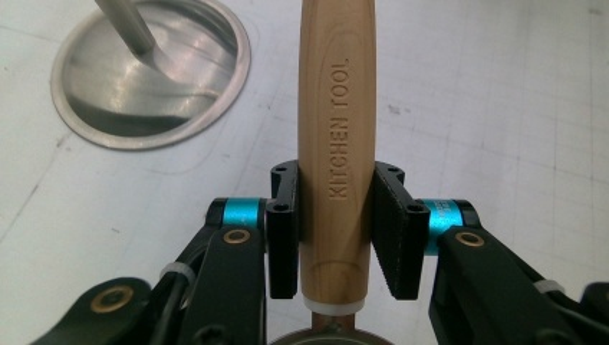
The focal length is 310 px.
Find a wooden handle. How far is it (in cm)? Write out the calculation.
Position in the image: (336, 88)
Opposite edges: (299, 158), (374, 158)
Span in pixels = 374 − 299 = 75 px
Actual span ≈ 2.2 cm
Distance from the camera = focal length × actual span / span in pixels = 310 × 2.2 / 75 = 9.1 cm
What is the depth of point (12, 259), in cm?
18.4
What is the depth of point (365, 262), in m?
0.10
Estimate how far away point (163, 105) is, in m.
0.21
